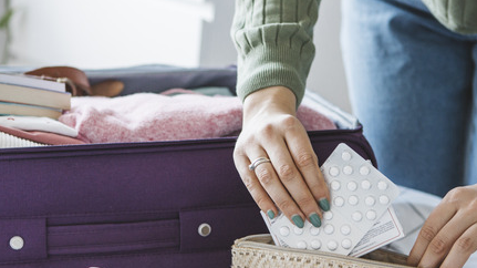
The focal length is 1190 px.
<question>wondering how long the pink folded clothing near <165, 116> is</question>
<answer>0.31m</answer>
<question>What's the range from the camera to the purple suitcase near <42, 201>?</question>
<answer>1.25m</answer>
